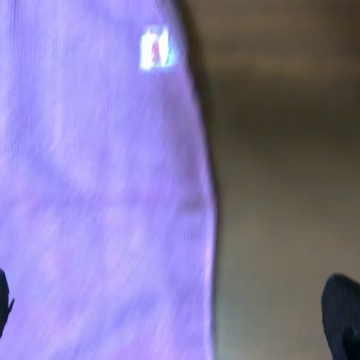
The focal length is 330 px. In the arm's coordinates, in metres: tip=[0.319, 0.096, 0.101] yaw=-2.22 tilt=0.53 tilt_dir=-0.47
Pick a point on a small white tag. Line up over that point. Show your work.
Small white tag: pixel (157, 48)
Spot straight below the gripper: (182, 249)
Offset right in the image ≈ -0.016 m
Offset up in the image ≈ 0.131 m
Image right, in the arm's axes = (cos(yaw), sin(yaw)) = (cos(-2.22), sin(-2.22)) = (-0.605, -0.797)
Image up, in the arm's axes = (-sin(yaw), cos(yaw)) = (0.797, -0.605)
Move = offset right * image right + offset up * image up = -0.016 * (-0.605, -0.797) + 0.131 * (0.797, -0.605) = (0.114, -0.067) m
New position = tip + move = (0.319, 0.096) + (0.114, -0.067) = (0.433, 0.029) m
Length of the move = sqrt(0.114^2 + (-0.067)^2) = 0.132 m
Lined up before moving (within 0.02 m)? 0.132 >= 0.02, so no
